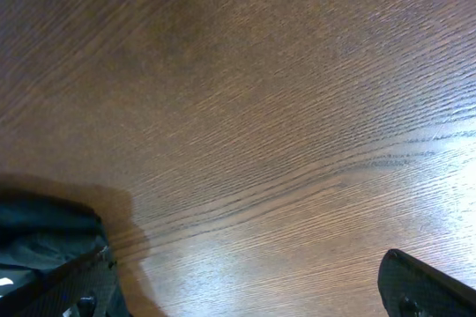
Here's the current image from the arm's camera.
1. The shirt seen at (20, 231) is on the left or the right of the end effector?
left
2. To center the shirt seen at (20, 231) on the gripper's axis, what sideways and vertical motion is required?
left by 23.2 cm / down by 11.7 cm
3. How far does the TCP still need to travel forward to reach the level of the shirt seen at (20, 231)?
15.8 cm
